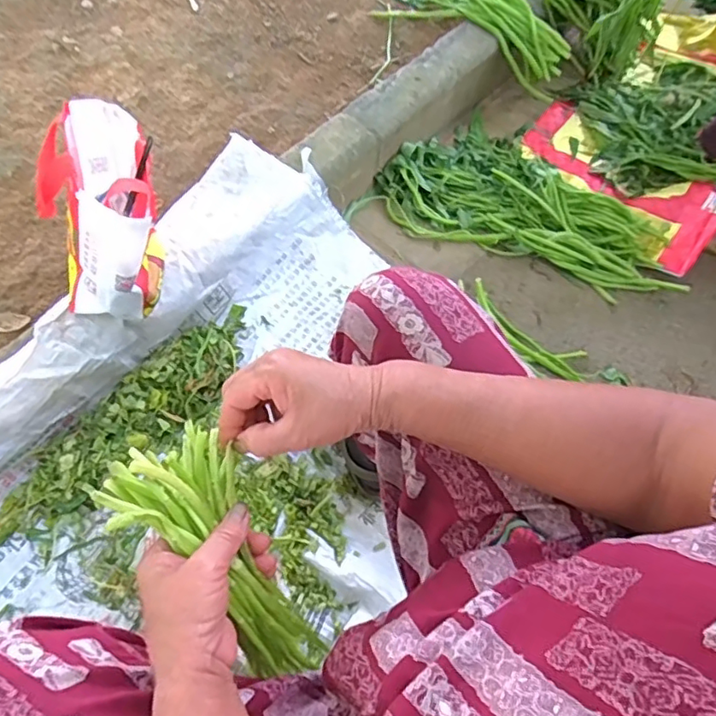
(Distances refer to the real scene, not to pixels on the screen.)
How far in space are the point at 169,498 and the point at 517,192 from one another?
0.932 meters

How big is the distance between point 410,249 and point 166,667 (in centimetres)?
87.2

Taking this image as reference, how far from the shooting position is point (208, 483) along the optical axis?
0.412m

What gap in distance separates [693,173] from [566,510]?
3.491 ft

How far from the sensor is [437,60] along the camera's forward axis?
115.5cm

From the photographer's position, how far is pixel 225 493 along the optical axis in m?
0.417

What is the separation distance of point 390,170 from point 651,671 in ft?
3.363

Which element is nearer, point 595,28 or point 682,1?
point 595,28

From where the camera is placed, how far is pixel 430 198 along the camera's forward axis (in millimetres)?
1135

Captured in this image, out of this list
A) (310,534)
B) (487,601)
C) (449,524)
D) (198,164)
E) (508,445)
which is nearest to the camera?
(487,601)

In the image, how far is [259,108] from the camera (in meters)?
1.136

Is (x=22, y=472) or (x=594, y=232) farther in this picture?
(x=594, y=232)

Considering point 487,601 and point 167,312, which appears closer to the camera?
point 487,601

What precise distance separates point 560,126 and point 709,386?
665mm

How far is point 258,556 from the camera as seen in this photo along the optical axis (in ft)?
1.367

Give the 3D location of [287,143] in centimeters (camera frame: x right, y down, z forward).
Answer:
(-13.3, -40.5, 108.9)

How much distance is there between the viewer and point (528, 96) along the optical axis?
50.71 inches

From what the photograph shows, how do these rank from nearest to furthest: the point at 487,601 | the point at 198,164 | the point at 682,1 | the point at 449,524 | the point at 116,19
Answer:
the point at 487,601 → the point at 449,524 → the point at 198,164 → the point at 116,19 → the point at 682,1

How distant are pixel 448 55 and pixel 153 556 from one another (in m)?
1.126

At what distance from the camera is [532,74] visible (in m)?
1.231

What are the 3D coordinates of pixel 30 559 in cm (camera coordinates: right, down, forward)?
(-45.6, 28.0, 80.2)

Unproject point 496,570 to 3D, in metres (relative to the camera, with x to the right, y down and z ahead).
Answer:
(0.091, 0.139, 0.378)

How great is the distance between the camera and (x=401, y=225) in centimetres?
111.3
